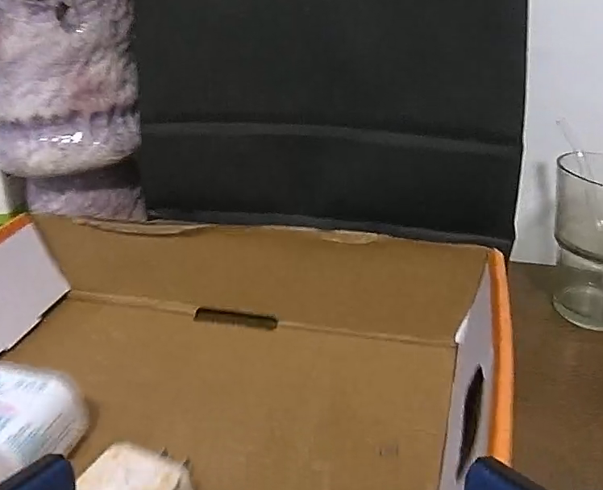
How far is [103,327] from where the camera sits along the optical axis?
0.398 meters

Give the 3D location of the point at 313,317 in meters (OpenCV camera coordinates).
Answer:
(0.008, 0.047, 0.387)

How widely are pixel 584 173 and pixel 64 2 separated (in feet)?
1.262

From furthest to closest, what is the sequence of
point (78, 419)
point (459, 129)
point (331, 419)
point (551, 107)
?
point (551, 107) > point (459, 129) > point (331, 419) > point (78, 419)

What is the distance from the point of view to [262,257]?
0.377m

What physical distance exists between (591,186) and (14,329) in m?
0.395

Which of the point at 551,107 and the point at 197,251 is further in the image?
the point at 551,107

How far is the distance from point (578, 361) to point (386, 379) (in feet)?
0.430

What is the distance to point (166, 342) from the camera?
0.381 m

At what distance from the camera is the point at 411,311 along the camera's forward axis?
1.199ft

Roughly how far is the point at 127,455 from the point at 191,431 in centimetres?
7.0

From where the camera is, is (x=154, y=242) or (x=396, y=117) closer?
(x=396, y=117)

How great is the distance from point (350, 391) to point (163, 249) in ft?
0.521

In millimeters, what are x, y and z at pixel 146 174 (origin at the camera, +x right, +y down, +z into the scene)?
(-109, -51, 413)

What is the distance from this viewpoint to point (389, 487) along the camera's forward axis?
0.268m

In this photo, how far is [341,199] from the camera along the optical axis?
0.391 m

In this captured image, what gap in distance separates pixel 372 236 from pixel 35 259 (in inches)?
9.55

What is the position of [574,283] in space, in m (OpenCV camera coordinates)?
(0.190, 0.022, 0.386)

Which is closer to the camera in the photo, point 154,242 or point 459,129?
point 459,129

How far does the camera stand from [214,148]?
0.398m

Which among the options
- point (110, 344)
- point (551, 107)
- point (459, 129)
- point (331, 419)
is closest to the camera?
point (331, 419)

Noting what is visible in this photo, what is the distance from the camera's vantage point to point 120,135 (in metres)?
0.427

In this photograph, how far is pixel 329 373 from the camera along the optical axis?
349 millimetres
